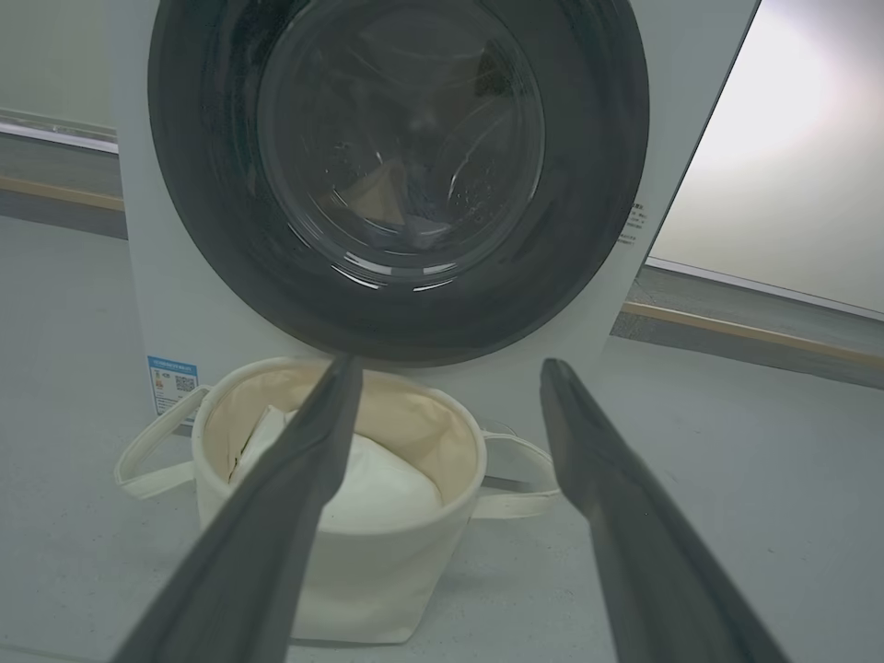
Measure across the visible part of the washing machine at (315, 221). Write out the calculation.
Physical span ≈ 60.0 cm
Edges: (127, 221), (660, 221)
Span in pixels = 660 - 127 = 533 px
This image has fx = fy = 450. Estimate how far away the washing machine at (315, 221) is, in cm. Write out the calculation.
Depth = focal length × physical span / span in pixels = 450 × 60.0 / 533 = 50.7 cm
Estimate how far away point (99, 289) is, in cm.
98.2
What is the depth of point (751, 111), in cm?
136.5
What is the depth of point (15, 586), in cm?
46.1
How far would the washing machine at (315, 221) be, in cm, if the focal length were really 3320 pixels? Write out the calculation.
Depth = focal length × physical span / span in pixels = 3320 × 60.0 / 533 = 373.7 cm
